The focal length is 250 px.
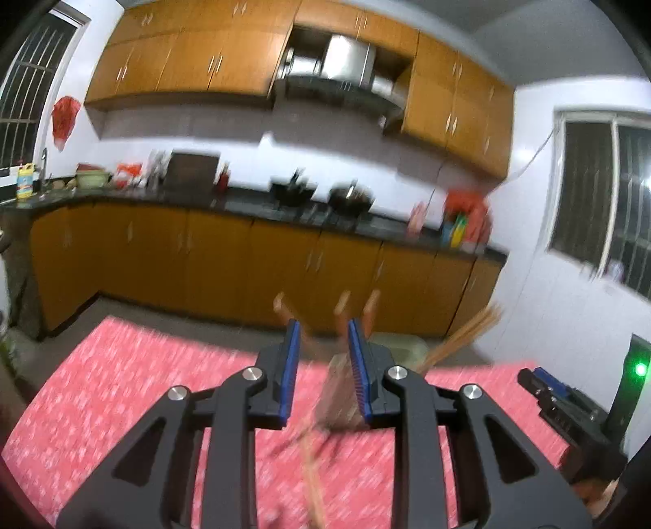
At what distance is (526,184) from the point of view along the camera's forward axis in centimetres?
147.9

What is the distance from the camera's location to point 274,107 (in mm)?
1603

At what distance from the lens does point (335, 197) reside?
1604 mm

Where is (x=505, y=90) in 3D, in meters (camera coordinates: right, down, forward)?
(1.662, -1.614, 1.399)

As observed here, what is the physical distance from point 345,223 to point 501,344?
158.6cm

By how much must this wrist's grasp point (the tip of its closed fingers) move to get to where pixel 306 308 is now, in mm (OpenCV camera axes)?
(-110, 232, 1408)

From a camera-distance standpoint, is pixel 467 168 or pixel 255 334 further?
pixel 467 168

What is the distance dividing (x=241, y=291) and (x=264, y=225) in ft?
1.391

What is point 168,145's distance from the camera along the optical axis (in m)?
1.538

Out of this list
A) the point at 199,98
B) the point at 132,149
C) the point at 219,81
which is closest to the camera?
the point at 219,81

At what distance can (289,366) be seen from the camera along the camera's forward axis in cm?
8.4

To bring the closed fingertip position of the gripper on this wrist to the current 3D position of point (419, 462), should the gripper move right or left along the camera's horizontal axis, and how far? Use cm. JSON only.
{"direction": "right", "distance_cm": 2.3}

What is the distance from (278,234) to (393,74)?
5.504 ft

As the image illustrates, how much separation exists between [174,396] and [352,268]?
1.449 metres

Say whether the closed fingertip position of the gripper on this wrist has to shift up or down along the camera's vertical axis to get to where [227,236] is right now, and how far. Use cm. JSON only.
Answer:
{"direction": "up", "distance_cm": 19.6}

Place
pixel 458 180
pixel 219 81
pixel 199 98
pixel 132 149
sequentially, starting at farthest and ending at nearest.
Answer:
pixel 458 180
pixel 132 149
pixel 199 98
pixel 219 81

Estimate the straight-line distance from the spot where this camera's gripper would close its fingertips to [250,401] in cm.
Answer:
6.8

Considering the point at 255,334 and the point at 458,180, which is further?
the point at 458,180

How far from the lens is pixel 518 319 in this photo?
146.5 centimetres

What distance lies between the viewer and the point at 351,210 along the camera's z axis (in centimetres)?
162.7

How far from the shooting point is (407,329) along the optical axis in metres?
1.732

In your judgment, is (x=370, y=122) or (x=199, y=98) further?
(x=370, y=122)

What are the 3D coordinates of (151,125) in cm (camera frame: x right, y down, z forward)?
(-142.2, -115.2, 144.7)

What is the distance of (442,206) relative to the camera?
2.060 metres

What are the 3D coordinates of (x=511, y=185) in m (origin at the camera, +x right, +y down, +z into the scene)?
(1.630, -0.695, 1.646)

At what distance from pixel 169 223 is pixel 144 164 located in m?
0.891

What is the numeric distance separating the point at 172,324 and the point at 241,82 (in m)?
1.592
